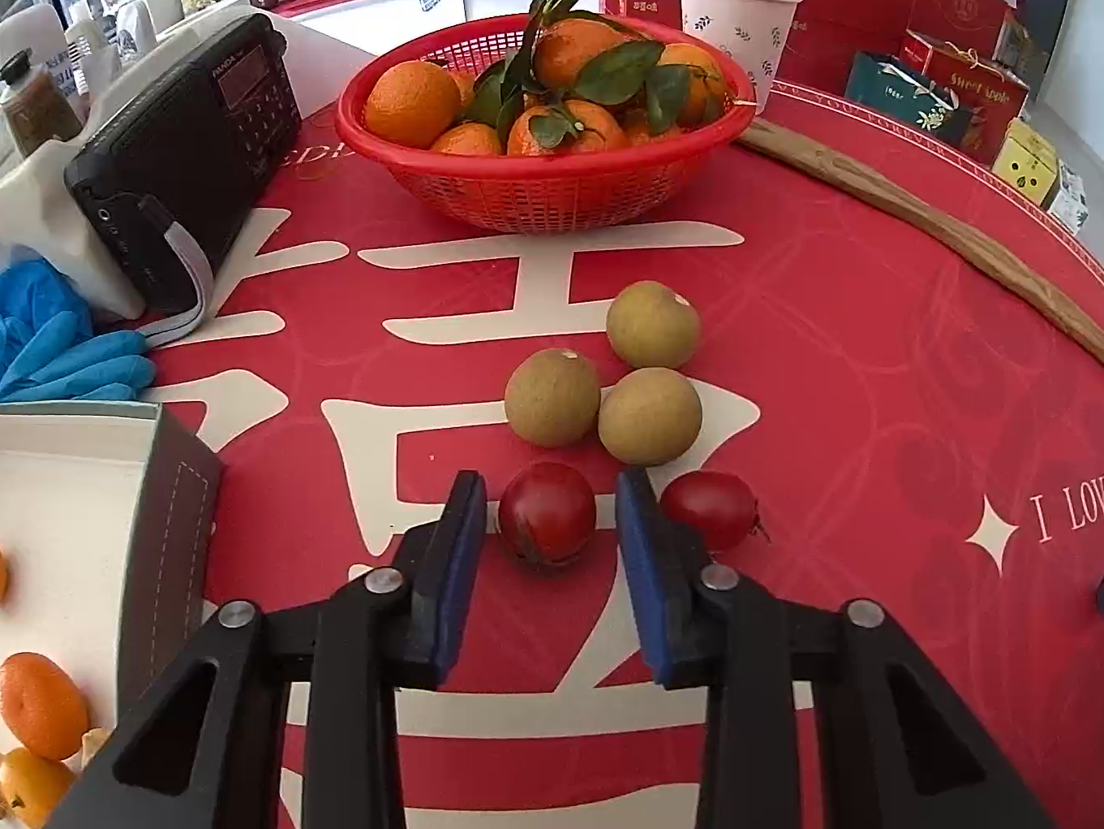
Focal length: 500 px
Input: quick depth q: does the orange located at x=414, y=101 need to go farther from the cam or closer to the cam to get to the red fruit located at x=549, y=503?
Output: closer
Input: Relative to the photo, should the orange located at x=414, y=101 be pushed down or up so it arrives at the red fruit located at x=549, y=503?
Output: down
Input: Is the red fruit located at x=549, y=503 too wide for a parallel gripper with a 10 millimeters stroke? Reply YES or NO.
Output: YES
